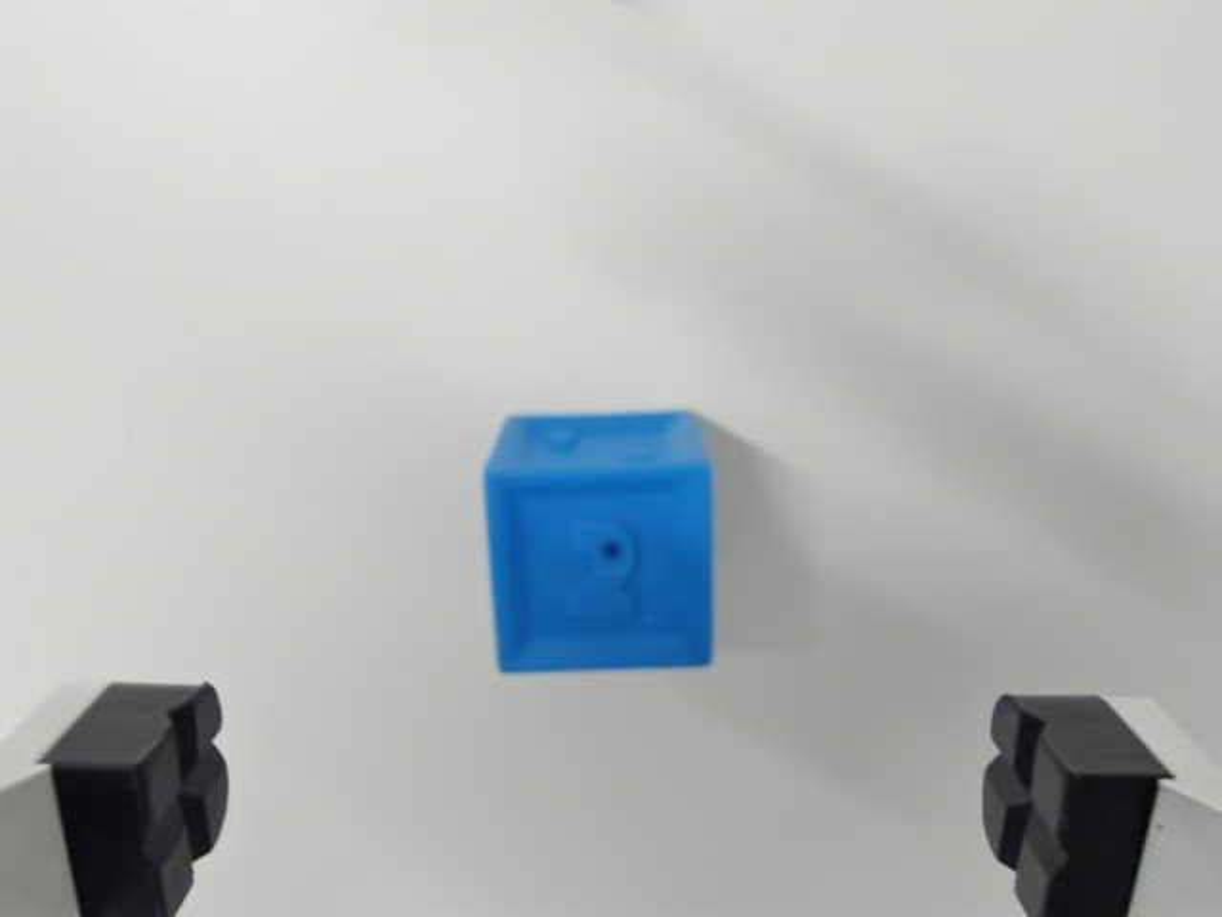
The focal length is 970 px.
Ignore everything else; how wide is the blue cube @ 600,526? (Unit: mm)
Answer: 52 millimetres
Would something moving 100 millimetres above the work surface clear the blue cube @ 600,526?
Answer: yes
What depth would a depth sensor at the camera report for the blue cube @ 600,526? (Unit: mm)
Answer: 227 millimetres
